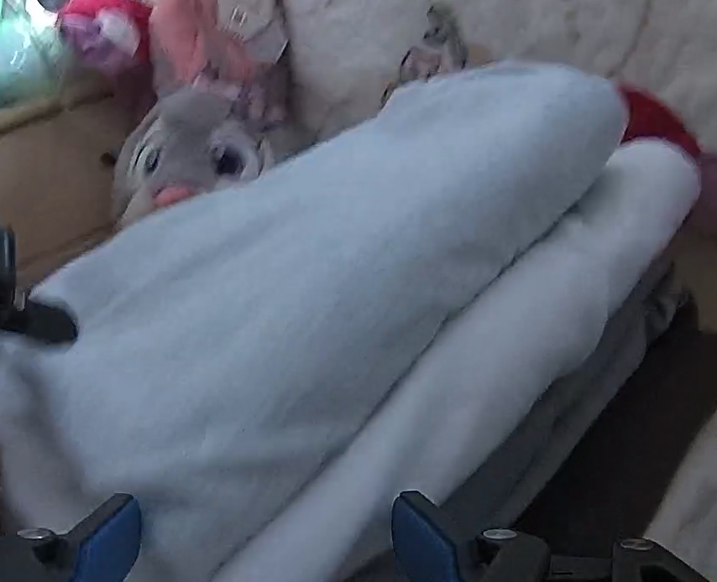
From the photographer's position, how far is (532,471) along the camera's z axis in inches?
7.99

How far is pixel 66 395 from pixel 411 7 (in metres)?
0.434

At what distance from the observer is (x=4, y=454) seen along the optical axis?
203 millimetres

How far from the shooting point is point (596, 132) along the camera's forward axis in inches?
9.71

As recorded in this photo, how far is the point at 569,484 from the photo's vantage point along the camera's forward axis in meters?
0.215

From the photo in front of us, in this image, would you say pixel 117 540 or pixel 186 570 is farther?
pixel 186 570

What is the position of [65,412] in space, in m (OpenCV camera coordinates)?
(-0.089, 0.036, 0.171)

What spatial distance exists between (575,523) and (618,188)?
0.456ft

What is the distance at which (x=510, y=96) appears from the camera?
0.844 ft

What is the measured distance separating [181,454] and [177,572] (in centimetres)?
3.0

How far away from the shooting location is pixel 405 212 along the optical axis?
0.654 feet

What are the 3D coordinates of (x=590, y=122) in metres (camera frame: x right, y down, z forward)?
(0.100, -0.073, 0.246)

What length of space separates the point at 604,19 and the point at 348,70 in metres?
0.259

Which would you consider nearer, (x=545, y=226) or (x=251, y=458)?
(x=251, y=458)

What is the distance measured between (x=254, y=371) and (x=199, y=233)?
0.365 ft

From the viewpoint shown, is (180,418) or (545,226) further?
(545,226)

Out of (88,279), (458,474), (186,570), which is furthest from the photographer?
(88,279)

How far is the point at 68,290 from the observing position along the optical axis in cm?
25.5

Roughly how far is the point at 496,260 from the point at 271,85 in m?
0.483

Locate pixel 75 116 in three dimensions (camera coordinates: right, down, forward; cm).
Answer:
(-31.4, -20.8, 63.9)

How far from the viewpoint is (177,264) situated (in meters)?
0.236

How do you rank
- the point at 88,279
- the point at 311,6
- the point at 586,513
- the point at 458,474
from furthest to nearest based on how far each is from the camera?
the point at 311,6 → the point at 88,279 → the point at 586,513 → the point at 458,474

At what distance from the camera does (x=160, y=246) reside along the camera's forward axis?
26.1cm
